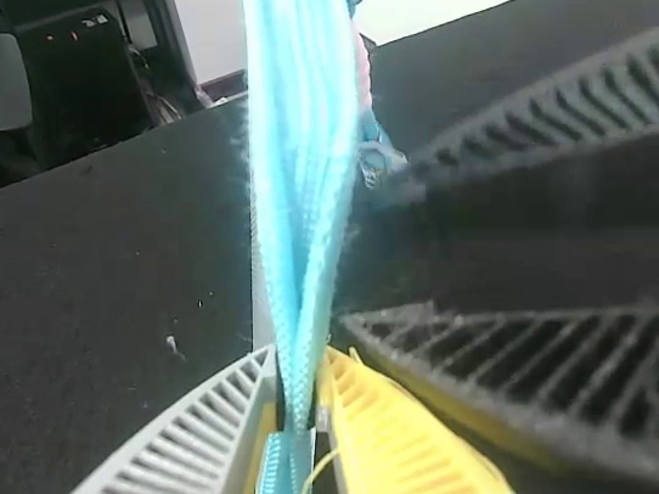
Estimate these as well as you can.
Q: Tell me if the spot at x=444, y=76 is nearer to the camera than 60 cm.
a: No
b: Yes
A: b
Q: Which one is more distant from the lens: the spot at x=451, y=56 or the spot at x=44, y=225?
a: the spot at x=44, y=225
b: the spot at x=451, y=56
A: b
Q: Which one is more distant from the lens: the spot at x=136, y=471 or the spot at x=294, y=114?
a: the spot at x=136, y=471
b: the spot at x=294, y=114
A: b
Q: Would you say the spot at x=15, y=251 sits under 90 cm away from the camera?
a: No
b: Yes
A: b
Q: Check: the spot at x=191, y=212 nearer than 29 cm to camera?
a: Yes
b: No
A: b
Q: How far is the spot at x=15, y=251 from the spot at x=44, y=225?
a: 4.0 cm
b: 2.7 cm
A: b
